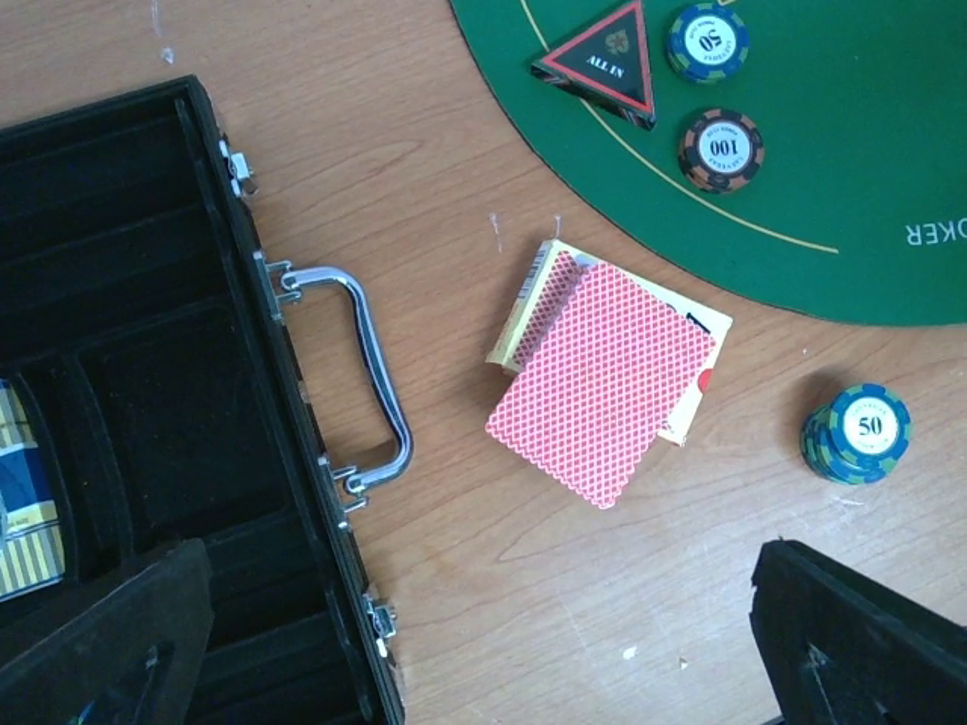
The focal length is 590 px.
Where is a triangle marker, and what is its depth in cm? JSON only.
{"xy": [602, 67], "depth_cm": 29.0}
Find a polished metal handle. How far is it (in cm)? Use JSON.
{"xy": [293, 280], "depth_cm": 26.2}
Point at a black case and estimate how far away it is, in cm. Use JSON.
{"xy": [148, 363], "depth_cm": 27.1}
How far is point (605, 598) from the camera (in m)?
0.281
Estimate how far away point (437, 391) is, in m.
0.286
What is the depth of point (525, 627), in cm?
27.9
